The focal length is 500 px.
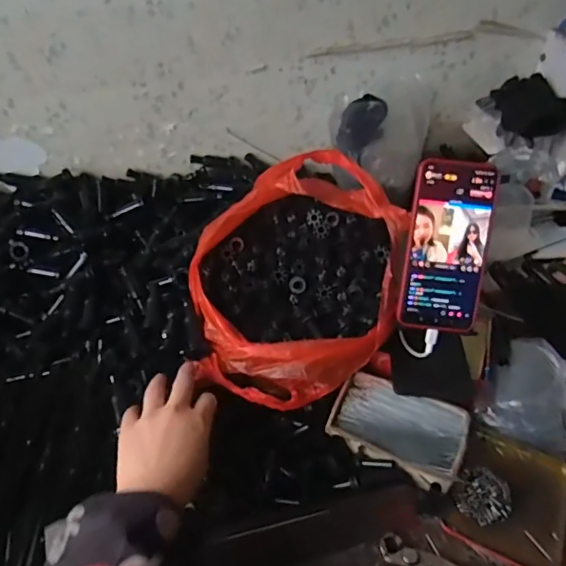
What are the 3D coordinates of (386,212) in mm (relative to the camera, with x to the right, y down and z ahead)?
(107, -73, 524)

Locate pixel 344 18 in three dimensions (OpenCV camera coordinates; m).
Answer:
(0.085, -0.362, 0.694)

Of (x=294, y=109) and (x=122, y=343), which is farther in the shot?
(x=294, y=109)

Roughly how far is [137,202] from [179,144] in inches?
4.80

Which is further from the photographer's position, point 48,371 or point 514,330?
point 514,330

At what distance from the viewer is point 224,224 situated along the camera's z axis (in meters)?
0.563

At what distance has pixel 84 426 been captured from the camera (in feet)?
1.548

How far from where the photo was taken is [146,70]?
2.214 feet

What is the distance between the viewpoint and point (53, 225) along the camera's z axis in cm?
67.4

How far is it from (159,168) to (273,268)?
318mm

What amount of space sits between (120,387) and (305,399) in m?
0.186

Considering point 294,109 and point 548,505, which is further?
point 294,109

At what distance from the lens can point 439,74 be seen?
0.783 meters

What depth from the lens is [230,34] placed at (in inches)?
26.44

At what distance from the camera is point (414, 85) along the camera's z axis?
26.54 inches

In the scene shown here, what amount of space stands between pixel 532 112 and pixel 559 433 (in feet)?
1.681

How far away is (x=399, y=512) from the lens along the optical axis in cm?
46.4

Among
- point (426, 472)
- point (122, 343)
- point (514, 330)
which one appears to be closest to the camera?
point (426, 472)

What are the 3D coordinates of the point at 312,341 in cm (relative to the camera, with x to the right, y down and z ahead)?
(2.9, 5.8, 49.9)

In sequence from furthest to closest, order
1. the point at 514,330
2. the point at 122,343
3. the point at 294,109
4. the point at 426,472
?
the point at 294,109 → the point at 514,330 → the point at 122,343 → the point at 426,472

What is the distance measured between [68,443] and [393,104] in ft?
1.822

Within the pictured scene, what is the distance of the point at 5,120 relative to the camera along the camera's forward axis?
0.674 metres

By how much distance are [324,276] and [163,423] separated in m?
0.240
